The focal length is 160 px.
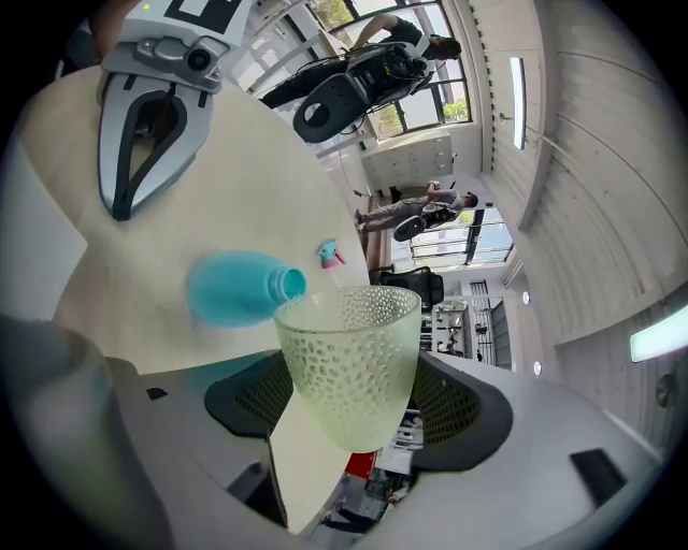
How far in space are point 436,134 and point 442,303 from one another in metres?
3.197

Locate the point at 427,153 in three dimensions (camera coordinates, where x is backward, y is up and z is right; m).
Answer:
(-2.650, 2.443, 1.556)

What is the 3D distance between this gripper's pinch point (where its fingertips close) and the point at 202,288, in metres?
0.135

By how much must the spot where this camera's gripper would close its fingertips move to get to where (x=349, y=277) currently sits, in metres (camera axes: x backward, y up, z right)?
(-0.354, 0.041, 0.006)

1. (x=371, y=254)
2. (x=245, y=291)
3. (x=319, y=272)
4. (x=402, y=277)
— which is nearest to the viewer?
(x=245, y=291)

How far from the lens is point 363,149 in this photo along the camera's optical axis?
10.590 feet

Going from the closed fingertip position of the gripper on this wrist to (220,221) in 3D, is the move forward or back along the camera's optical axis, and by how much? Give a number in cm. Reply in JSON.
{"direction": "forward", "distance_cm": 5.5}

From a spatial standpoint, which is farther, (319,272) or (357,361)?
(319,272)

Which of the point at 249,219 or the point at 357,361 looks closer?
the point at 357,361

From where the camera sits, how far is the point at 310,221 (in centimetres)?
31.9

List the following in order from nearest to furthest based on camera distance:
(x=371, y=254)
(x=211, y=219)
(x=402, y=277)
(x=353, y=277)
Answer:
(x=211, y=219) → (x=353, y=277) → (x=402, y=277) → (x=371, y=254)

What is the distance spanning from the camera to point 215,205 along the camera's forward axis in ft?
0.503

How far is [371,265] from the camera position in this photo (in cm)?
256.8

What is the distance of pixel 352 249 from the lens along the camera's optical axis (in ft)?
1.593

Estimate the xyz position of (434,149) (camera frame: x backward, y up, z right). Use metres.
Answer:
(-2.540, 2.465, 1.679)

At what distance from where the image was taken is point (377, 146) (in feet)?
9.970

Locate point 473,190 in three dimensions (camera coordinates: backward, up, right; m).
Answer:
(-3.460, 2.239, 3.317)

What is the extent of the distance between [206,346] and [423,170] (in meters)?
4.115

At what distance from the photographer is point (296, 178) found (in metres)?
0.283

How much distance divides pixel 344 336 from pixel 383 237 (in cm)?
321.9

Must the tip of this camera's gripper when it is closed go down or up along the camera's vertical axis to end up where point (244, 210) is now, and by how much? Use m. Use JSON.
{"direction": "up", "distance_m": 0.140}

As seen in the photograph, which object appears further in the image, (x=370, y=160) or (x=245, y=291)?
(x=370, y=160)

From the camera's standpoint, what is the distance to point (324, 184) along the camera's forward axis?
373 mm

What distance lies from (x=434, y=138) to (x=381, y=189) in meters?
1.737

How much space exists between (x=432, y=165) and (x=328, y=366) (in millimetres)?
4078

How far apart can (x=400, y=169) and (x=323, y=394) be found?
4.012 m

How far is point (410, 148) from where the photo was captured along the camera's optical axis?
2659 mm
